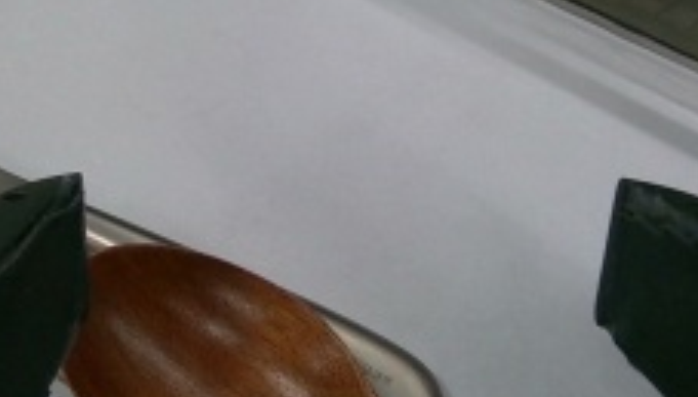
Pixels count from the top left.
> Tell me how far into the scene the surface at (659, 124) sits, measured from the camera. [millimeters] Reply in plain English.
The surface at (659, 124) has a depth from the camera of 186 millimeters.
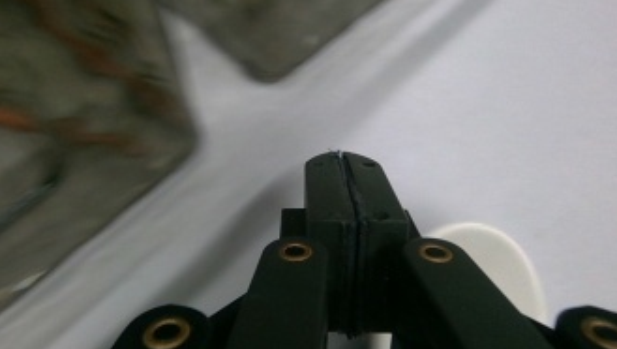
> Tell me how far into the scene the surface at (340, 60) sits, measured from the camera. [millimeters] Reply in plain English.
The surface at (340, 60) has a depth from the camera of 143 millimeters.
